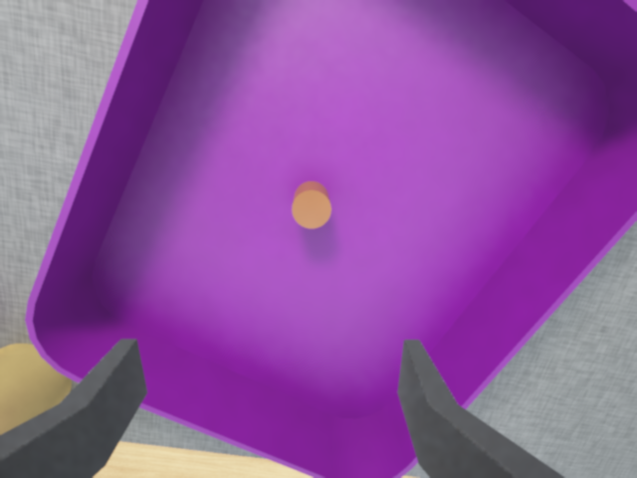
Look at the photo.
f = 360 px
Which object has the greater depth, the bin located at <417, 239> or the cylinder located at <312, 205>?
the bin

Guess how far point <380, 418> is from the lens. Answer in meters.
0.279 m

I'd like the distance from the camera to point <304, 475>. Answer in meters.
1.566 m

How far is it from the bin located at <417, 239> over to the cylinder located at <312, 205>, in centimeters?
8.1 cm

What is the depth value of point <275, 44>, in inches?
7.8 in

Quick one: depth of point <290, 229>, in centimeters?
23.4 cm

